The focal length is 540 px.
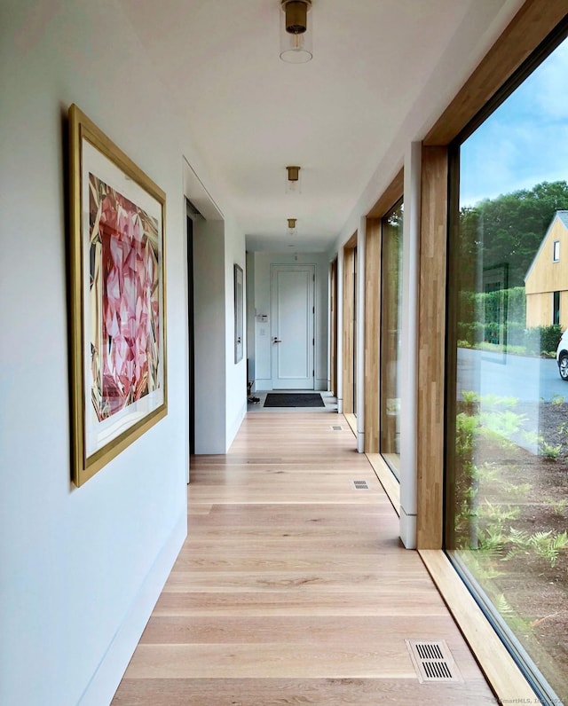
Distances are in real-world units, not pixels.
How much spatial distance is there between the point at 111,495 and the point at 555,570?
142 centimetres

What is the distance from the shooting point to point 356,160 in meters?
3.88

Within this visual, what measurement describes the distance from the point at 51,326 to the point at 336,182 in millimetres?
3635

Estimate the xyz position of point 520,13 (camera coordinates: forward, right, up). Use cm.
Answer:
(157, 69, 99)

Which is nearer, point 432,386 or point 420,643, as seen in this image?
point 420,643

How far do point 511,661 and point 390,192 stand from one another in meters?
2.94

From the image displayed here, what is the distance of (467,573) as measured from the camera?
251 cm

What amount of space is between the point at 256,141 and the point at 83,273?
7.57 ft

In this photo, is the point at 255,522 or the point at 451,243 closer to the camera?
the point at 451,243

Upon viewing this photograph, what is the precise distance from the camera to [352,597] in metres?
2.42

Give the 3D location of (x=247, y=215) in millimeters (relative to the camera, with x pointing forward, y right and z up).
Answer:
(6012, -411, 1541)

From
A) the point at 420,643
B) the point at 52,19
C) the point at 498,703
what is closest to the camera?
the point at 52,19

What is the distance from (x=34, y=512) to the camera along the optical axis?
1.22m

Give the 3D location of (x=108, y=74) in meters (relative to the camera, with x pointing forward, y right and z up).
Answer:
(1.79, -0.58, 0.93)

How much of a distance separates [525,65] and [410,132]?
1093 millimetres

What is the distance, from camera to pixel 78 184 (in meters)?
1.43

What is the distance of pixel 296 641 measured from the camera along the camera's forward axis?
81.7 inches

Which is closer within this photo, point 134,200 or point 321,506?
point 134,200

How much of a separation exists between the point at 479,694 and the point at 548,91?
1.95 meters

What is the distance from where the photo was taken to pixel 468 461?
252 centimetres

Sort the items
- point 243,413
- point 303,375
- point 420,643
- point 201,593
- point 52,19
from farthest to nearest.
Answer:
point 303,375
point 243,413
point 201,593
point 420,643
point 52,19

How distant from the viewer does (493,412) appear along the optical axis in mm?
2217

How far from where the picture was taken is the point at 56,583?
52.7 inches
